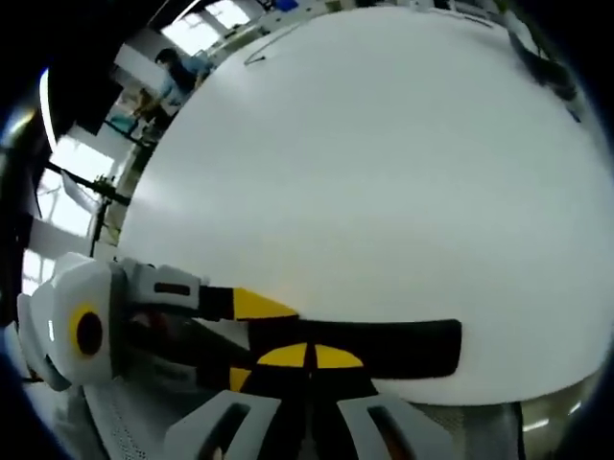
The camera is separated from point (x=249, y=334) by 5.8 in.
The camera is separated from point (x=267, y=82) by 11.8 in.
The range from the camera to point (x=338, y=287) is 5.9 in.
The z-distance from the camera to point (x=210, y=157) is 11.4 in.
Point (x=327, y=161) lies at roughly 7.2 in from the camera.
Point (x=201, y=141) has a depth from the camera of 13.2 in.
The direct distance between point (x=201, y=141) and point (x=267, y=82) works out to 7.0 in.
The actual distance between point (x=249, y=334) and point (x=327, y=161) is close to 6.7 in.
